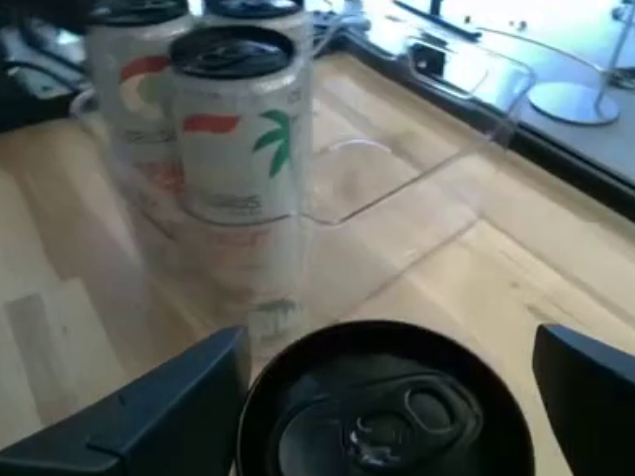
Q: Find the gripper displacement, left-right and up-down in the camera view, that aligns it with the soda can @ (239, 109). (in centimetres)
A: 5.4 cm left, then 3.7 cm up
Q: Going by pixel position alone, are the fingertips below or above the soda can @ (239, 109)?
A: below
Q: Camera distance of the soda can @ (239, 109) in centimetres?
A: 20.5 cm
